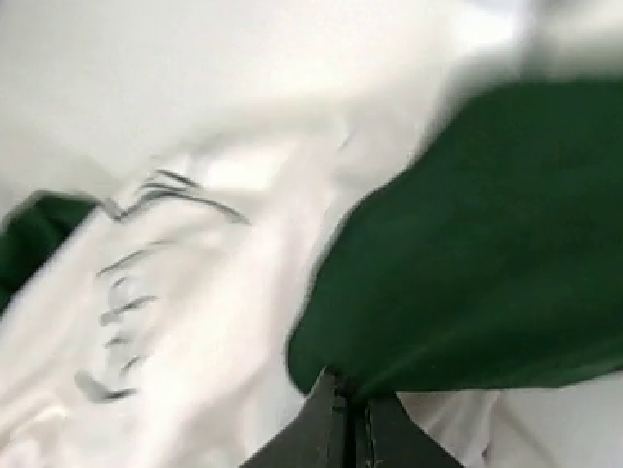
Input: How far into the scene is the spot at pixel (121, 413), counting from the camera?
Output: 26.7 cm
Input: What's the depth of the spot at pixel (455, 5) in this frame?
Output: 26.3 cm
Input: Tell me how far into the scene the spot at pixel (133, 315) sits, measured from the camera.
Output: 28.6 cm
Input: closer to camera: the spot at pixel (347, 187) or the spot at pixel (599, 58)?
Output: the spot at pixel (599, 58)
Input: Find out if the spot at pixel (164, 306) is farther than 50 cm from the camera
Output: no
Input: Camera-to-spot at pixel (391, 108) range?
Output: 27.9 cm
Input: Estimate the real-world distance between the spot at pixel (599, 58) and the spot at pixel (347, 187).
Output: 10.9 cm
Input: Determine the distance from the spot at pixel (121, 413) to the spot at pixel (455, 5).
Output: 21.6 cm
